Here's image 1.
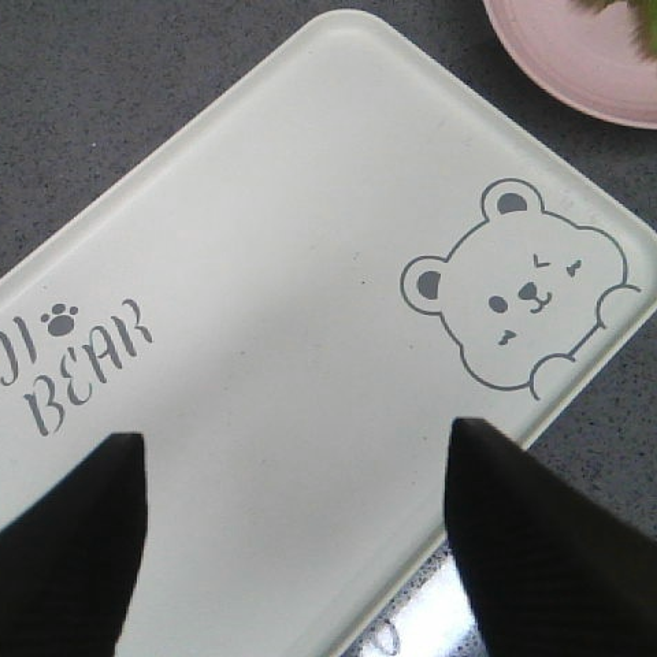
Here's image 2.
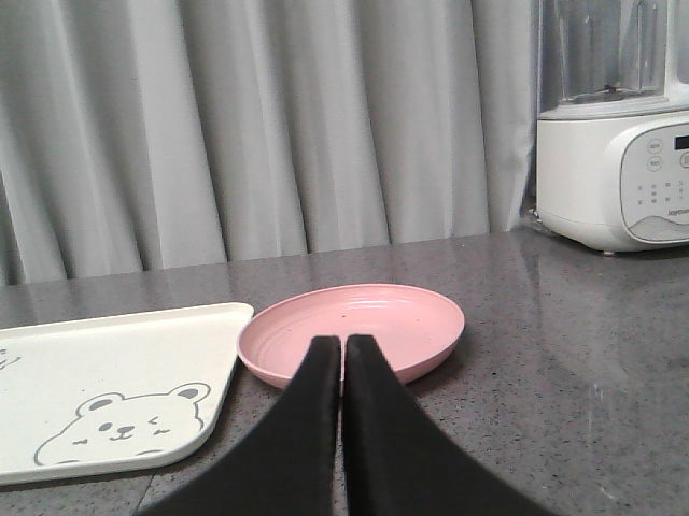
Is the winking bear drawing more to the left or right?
left
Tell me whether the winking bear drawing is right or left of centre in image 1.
right
